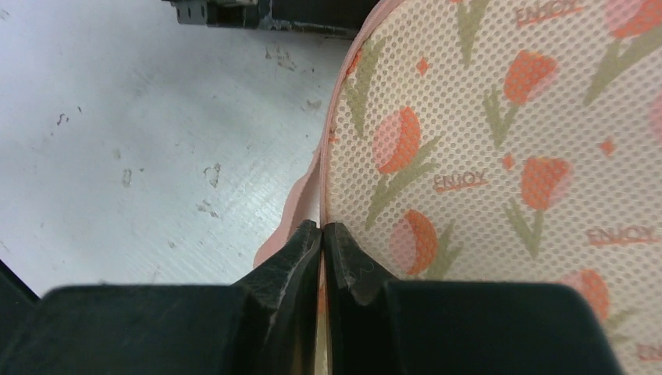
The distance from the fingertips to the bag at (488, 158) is 0.08 metres.
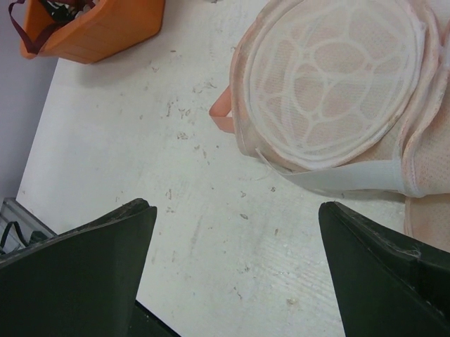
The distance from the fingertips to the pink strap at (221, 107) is 0.21 metres.
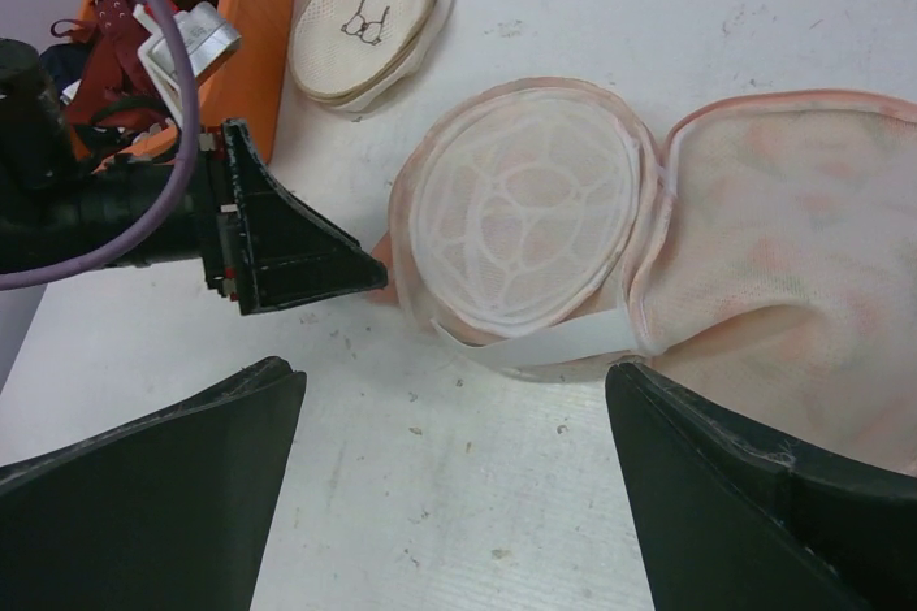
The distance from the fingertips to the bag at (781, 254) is 0.18 metres.
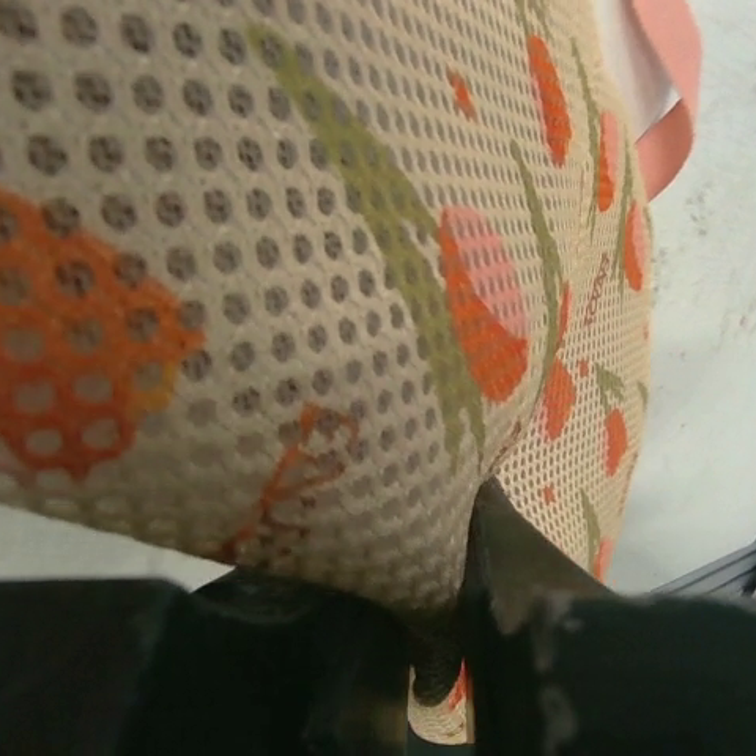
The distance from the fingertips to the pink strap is 0.17 metres.
